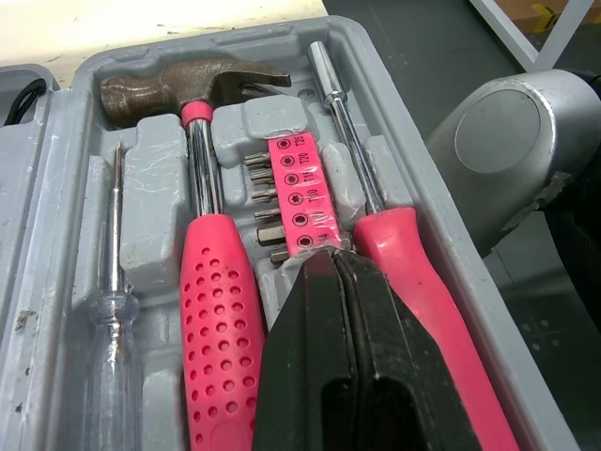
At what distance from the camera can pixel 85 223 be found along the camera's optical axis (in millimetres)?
108

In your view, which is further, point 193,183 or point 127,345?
point 193,183

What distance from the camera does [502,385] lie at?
3.32 inches

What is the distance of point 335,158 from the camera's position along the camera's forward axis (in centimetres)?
11.9

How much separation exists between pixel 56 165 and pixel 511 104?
9.35 inches

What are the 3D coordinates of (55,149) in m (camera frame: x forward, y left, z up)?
(0.117, 0.079, 0.024)

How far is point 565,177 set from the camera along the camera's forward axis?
22.0 cm

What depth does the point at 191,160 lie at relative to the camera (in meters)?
0.12

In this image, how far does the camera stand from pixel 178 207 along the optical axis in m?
0.11

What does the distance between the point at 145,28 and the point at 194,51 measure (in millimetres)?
51

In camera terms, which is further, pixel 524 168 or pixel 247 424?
pixel 524 168

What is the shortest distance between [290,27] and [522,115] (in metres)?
0.15

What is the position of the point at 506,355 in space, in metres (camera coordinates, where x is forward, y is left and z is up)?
(0.086, -0.048, -0.031)

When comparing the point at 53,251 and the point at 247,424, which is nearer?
the point at 247,424

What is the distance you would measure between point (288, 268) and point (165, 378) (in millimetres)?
42

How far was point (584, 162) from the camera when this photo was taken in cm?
21.8

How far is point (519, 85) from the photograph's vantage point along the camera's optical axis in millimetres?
224

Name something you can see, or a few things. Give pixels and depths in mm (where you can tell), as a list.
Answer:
- pink screwdriver (413, 272): 95 mm
- thin see-through screwdriver (113, 328)
- hammer (203, 282): 97 mm
- open grey tool case (151, 197): 112 mm
